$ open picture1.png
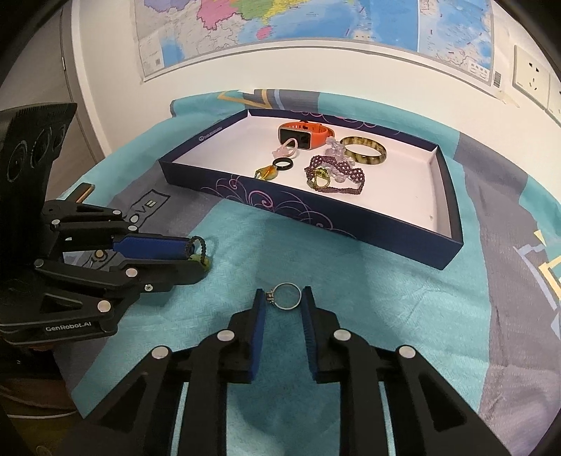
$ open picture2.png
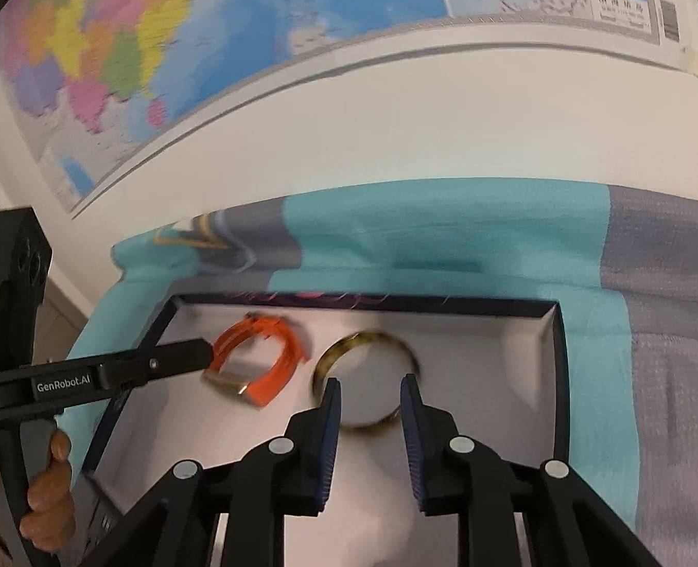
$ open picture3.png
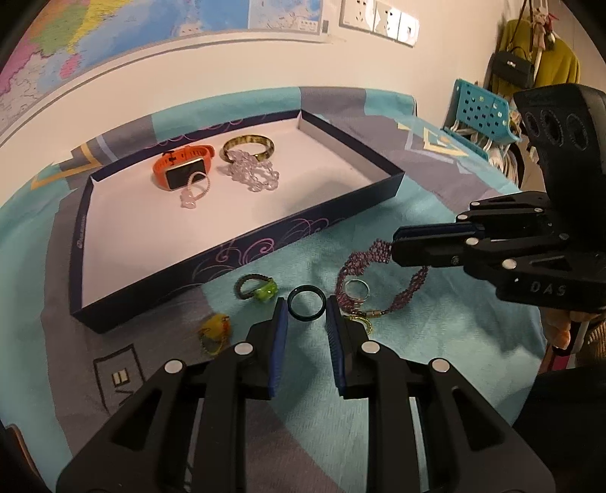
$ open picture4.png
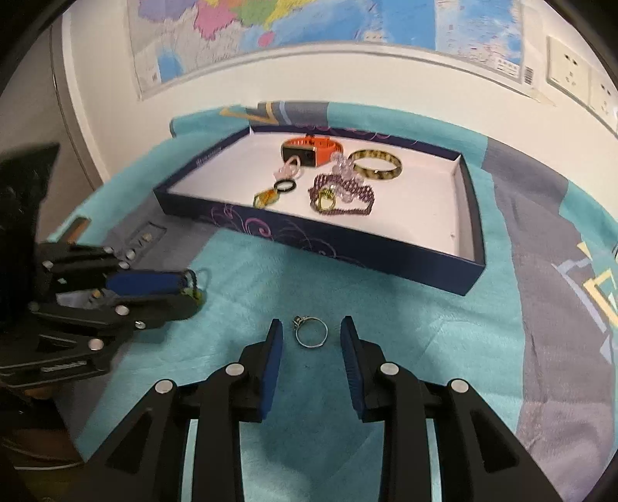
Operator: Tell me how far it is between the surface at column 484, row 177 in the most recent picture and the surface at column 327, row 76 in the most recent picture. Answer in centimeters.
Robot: 27.8 cm
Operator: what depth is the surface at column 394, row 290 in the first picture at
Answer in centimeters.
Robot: 12.4 cm
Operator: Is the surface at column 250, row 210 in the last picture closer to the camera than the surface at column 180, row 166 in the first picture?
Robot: yes
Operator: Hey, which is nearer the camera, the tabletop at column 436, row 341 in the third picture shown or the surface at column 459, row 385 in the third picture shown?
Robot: the surface at column 459, row 385 in the third picture shown
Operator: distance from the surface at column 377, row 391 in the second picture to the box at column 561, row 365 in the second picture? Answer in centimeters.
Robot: 9.5 cm
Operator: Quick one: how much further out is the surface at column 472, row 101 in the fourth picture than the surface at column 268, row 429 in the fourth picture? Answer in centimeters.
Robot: 11.9 cm
